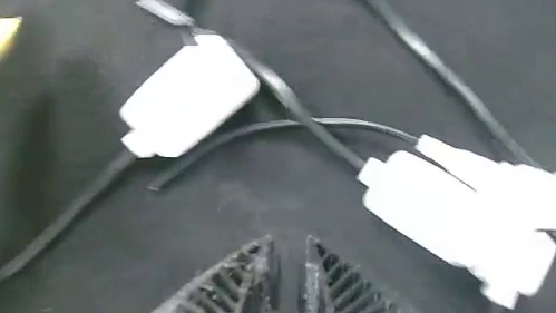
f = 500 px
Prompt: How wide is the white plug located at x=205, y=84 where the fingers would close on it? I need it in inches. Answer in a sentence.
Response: The real-world width of the white plug located at x=205, y=84 is close to 1.4 inches.

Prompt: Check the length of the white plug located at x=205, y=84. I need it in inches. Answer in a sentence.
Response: The span of the white plug located at x=205, y=84 along its longest direction is 2.4 inches.

